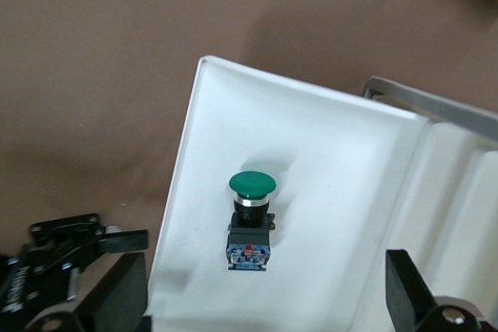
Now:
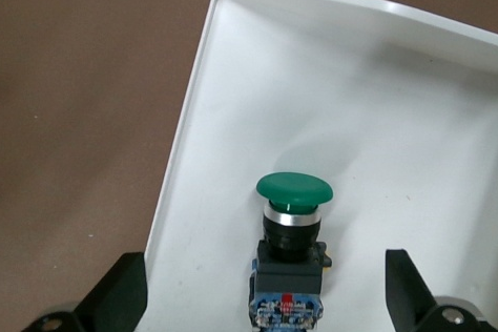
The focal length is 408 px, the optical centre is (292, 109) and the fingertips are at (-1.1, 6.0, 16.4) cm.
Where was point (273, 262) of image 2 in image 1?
[240, 227]
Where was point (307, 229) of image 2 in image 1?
[259, 208]
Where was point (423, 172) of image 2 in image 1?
[338, 170]
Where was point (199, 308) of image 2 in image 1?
[197, 252]
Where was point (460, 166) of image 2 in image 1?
[362, 166]
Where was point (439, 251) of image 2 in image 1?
[348, 219]
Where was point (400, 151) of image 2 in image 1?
[323, 158]
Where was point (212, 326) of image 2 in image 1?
[206, 263]
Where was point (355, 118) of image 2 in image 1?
[293, 137]
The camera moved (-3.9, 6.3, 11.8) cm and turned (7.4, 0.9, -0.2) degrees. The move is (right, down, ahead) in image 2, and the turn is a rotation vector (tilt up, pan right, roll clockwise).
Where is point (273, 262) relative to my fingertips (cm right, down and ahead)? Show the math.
Same point in image 1: (240, 227)
Lens distortion: small
With the camera's turn undone = (240, 227) rotated by (-7.4, -0.9, 0.2) degrees = (230, 287)
Shift in x = 230 - 273 = -43 px
Pixels from centre = 230 - 292 = -62 px
Depth = (focal length × move right - pixels from centre × move ahead) / shift = (408 × (-3.9) - (-62) × 11.8) / (-43) = (-1591.2 - (-731.6)) / (-43) = -859.6 / (-43) = 20.0 cm
Right of the camera = (x - centre x) × depth / focal length = (273 - 292) × 20.0 / 408 = -0.9 cm
Down from the camera = (y - centre y) × depth / focal length = (262 - 109) × 20.0 / 408 = 7.5 cm
Offset = (right, down, depth) - fingertips = (-0.9, 7.5, 20.0) - (-1.1, 6.0, 16.4) = (0.2, 1.5, 3.6) cm
Between the fingers? no
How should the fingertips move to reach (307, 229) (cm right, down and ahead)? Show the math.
Same point in image 1: (259, 208)
Lens distortion: small
With the camera's turn undone = (259, 208) rotated by (-7.4, -0.9, 0.2) degrees = (251, 266)
Shift in x = 251 - 307 = -56 px
Pixels from centre = 251 - 292 = -41 px
Depth = (focal length × move right - pixels from centre × move ahead) / shift = (408 × (-3.9) - (-41) × 11.8) / (-56) = (-1591.2 - (-483.8)) / (-56) = -1107.4 / (-56) = 19.8 cm
Right of the camera = (x - centre x) × depth / focal length = (307 - 292) × 19.8 / 408 = 0.7 cm
Down from the camera = (y - centre y) × depth / focal length = (229 - 109) × 19.8 / 408 = 5.8 cm
Offset = (right, down, depth) - fingertips = (0.7, 5.8, 19.8) - (-1.1, 6.0, 16.4) = (1.8, -0.2, 3.4) cm
Between the fingers? no
